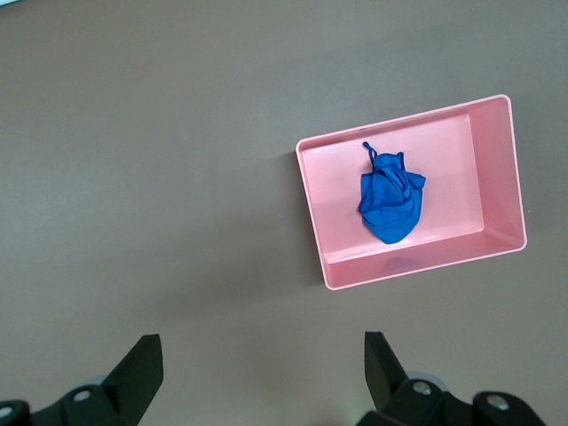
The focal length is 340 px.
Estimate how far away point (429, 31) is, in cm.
57.1
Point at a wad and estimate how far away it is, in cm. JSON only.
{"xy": [390, 200], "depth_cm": 59.6}
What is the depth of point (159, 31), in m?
0.578
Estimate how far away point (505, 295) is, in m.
0.647
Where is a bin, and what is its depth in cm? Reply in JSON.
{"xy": [416, 260], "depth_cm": 58.4}
